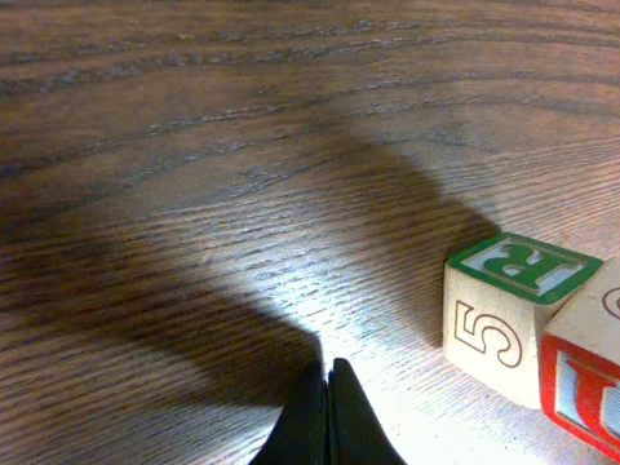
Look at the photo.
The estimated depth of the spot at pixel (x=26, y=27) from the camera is 54 mm.
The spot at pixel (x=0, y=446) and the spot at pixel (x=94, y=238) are 35 mm apart.
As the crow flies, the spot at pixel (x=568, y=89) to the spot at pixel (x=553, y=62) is 14 mm.
